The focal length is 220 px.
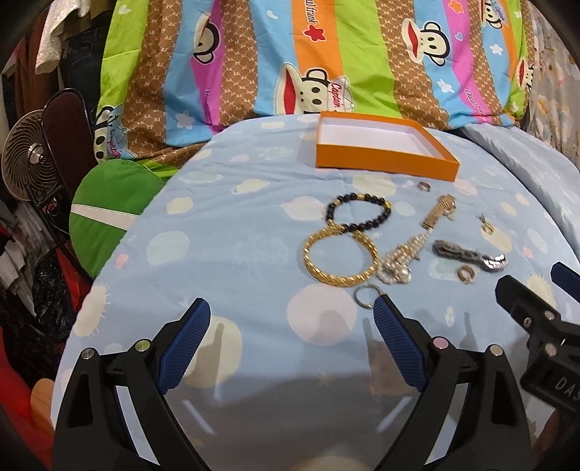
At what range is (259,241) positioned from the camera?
0.634ft

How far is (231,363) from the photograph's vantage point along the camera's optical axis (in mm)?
119

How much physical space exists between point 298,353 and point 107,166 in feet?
1.755

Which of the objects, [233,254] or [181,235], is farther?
[181,235]

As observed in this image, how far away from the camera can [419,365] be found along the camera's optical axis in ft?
0.202

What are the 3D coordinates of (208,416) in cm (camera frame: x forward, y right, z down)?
(9.3, -4.8, 10.6)

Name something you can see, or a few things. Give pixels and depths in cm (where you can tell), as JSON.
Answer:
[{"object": "black bead bracelet", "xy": [357, 213]}, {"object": "green cushion", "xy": [109, 217], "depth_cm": 36.0}, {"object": "open orange box", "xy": [381, 159], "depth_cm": 25.9}, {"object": "silver ring", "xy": [365, 292]}, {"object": "fan", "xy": [29, 159]}, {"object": "gold chain bracelet", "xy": [339, 264]}]

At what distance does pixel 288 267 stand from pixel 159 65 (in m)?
0.580

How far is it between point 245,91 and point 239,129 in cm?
19.6

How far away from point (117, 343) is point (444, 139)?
0.643 metres

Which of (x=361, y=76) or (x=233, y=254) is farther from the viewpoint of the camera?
(x=361, y=76)

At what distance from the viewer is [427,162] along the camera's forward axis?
246 mm

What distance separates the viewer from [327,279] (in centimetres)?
15.8

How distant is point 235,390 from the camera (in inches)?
4.20

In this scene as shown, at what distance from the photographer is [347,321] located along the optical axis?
0.136 meters

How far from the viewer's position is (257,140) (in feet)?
1.224

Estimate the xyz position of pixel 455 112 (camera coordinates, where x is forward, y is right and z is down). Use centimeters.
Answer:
(43.0, 46.8, -34.7)

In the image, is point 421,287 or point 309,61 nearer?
point 421,287
